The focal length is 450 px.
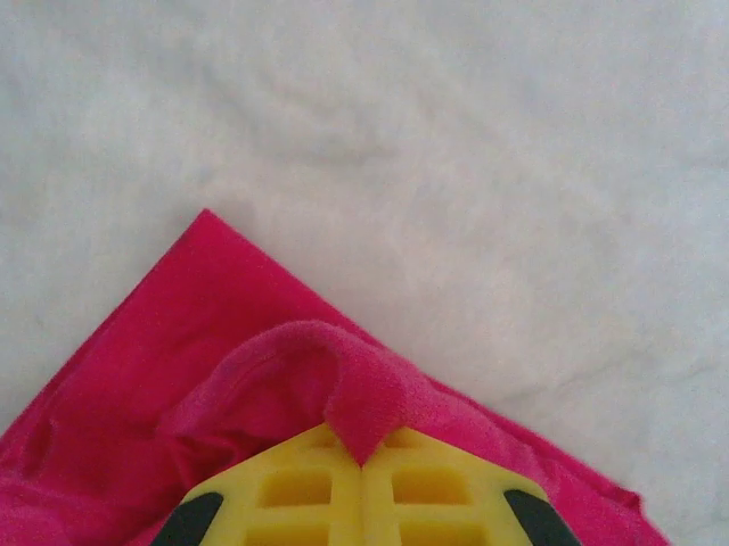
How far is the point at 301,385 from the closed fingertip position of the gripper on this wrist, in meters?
0.096

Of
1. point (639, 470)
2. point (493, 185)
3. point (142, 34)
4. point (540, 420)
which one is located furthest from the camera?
point (639, 470)

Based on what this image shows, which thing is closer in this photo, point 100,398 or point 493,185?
point 100,398

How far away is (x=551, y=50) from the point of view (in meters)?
0.227

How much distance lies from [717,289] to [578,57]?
0.569 feet

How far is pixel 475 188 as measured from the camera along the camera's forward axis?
0.223m

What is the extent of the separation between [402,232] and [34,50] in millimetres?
163

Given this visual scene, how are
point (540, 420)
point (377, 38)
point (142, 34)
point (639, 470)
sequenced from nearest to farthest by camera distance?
point (142, 34) → point (377, 38) → point (540, 420) → point (639, 470)

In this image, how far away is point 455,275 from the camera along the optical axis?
0.739 feet

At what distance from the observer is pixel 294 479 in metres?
0.072

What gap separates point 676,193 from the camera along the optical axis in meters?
0.262

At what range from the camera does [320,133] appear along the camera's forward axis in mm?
198

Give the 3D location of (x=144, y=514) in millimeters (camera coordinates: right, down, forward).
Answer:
(-88, 99, 181)

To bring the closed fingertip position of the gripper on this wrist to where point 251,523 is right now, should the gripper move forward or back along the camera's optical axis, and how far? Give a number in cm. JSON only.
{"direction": "back", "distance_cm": 3.4}

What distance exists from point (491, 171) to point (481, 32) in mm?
67

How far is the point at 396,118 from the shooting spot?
0.208 m

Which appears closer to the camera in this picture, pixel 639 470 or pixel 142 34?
pixel 142 34

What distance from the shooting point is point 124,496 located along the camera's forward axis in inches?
7.03

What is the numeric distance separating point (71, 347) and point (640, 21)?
0.324 meters

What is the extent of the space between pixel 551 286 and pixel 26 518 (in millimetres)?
259

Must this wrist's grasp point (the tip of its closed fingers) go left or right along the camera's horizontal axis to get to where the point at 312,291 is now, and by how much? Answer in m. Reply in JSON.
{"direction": "left", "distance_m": 0.021}

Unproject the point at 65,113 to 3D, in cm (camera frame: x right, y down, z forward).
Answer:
(-11.2, -6.2, 17.0)

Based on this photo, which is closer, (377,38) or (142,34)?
(142,34)

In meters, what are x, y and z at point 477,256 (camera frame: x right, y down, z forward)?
(0.061, -0.009, 0.228)

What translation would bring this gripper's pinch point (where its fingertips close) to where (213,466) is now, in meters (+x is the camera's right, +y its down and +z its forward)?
(-0.061, 0.045, 0.093)

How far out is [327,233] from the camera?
20.4 cm

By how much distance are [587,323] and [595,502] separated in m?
0.102
